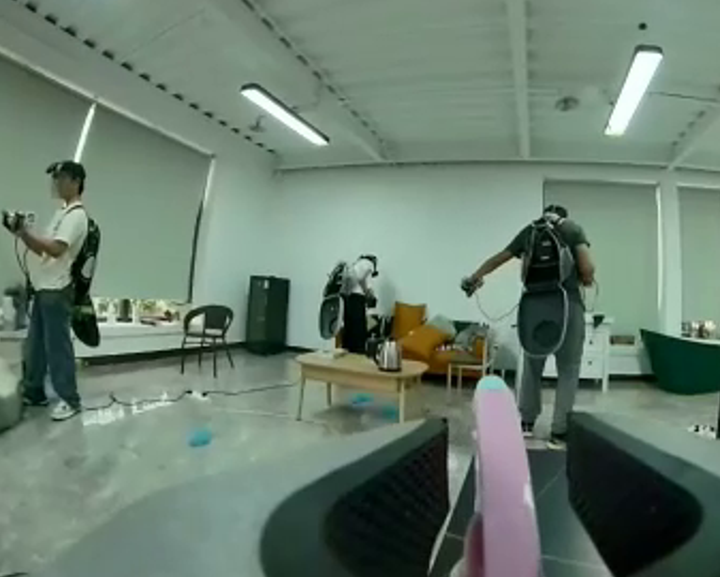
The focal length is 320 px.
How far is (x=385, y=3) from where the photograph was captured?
1.841 meters

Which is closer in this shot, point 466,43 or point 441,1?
point 441,1

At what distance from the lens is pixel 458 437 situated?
2.057 m

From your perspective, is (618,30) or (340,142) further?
(340,142)

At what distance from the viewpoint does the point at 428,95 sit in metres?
2.872

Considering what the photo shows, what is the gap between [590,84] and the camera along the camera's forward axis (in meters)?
1.982

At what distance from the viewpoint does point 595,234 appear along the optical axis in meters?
3.198

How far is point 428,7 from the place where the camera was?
5.836 feet

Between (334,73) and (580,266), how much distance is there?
2760 millimetres

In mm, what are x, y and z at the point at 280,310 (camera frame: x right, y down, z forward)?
(-1147, 324, 4980)

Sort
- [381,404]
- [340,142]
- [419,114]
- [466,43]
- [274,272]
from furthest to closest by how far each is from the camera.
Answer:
[274,272] > [340,142] > [419,114] > [381,404] > [466,43]

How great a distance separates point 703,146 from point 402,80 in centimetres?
361.5

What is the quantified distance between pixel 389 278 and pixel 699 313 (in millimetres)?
4133

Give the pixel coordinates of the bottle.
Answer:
[509,575]

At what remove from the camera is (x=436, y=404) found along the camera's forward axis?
2703mm

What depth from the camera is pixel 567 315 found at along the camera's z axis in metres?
1.680

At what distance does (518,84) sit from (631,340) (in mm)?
3228

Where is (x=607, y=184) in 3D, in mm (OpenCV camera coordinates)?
(3027, -1345, 3103)
